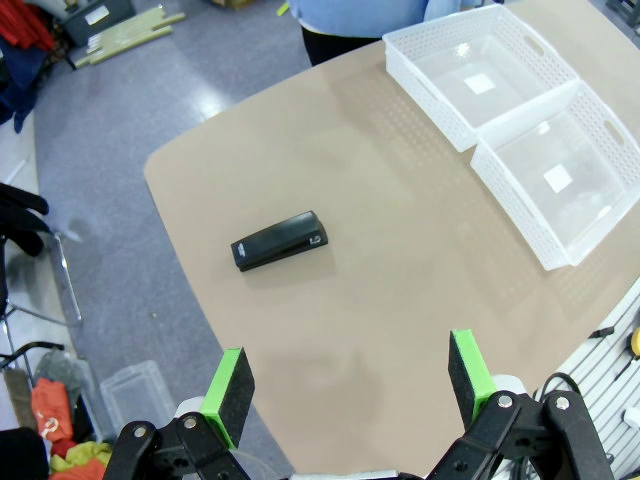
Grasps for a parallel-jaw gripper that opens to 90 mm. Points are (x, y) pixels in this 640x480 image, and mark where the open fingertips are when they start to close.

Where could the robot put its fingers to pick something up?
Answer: [[283, 270], [291, 212]]

